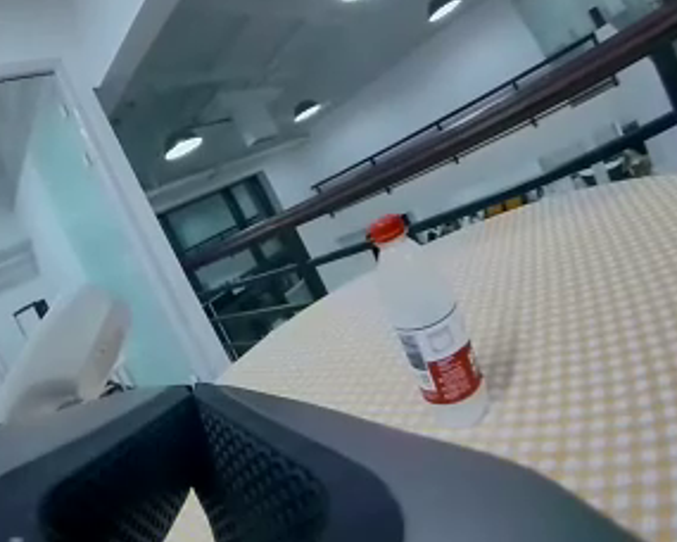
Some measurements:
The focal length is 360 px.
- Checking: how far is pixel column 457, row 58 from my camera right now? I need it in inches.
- 211 inches
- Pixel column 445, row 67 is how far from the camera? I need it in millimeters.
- 5494 millimeters
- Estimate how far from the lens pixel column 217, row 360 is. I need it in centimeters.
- 185 centimeters
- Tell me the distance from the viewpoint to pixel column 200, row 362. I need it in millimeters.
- 1784 millimeters
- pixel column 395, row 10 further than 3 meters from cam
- yes
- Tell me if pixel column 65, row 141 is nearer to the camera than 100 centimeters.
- no
